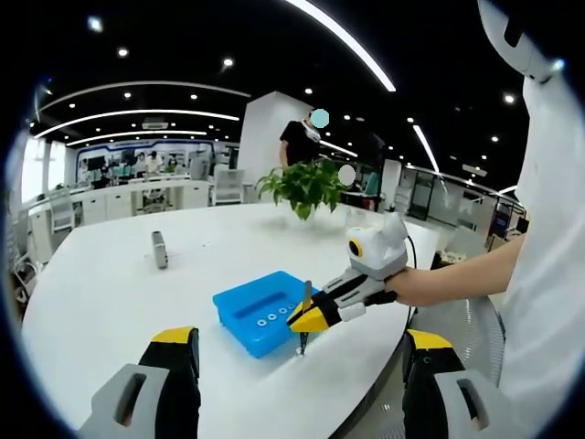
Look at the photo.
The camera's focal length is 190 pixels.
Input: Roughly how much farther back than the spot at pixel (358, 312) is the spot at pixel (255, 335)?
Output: 2.5 inches
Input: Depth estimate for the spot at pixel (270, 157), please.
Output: 114.8 inches
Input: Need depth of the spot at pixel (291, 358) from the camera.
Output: 9.9 inches
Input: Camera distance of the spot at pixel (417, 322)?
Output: 14.1 inches
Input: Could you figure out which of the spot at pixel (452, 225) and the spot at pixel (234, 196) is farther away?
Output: the spot at pixel (452, 225)
